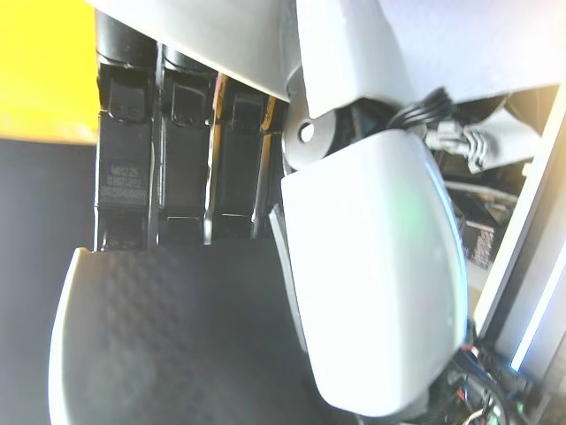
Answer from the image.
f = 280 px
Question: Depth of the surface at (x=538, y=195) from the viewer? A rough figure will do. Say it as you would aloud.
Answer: forty centimetres

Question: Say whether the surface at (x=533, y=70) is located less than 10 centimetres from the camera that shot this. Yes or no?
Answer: no

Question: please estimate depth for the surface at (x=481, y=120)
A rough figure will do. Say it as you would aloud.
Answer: eighty-nine centimetres

